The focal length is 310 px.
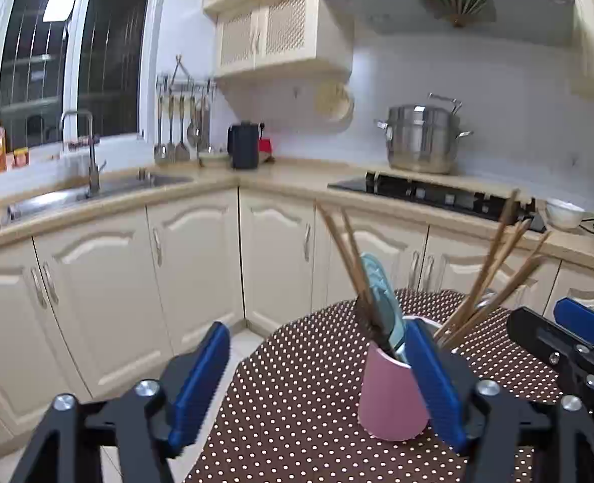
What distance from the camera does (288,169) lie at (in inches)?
58.98

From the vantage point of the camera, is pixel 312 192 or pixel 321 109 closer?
pixel 312 192

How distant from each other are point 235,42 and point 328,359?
5.616 feet

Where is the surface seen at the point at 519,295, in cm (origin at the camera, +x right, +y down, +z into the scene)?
(61.5, 15.0, 69.1)

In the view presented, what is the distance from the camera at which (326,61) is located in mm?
1256

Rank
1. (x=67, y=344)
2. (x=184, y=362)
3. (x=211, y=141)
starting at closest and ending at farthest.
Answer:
(x=184, y=362) < (x=67, y=344) < (x=211, y=141)

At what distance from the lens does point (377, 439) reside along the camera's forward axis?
0.262 meters

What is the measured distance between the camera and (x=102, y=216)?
33.99 inches

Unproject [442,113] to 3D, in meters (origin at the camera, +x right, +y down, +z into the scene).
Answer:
(0.499, -0.448, 0.928)

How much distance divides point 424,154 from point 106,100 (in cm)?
153.1

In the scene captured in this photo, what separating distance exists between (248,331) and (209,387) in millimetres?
1510

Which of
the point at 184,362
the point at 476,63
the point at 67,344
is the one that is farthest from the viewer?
the point at 476,63

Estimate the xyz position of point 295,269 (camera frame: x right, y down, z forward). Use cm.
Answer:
(-0.7, 10.9, 120.7)

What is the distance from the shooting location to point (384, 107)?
1.378 m

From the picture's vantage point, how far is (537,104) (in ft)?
2.982

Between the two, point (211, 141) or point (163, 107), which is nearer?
point (163, 107)

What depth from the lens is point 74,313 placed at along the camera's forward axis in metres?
0.821

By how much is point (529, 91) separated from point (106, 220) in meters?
1.682

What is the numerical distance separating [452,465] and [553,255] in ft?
2.219

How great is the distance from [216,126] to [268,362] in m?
1.698

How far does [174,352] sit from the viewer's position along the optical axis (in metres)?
1.211

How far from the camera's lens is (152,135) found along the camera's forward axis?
4.881 feet

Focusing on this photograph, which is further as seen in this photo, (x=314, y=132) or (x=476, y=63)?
(x=314, y=132)
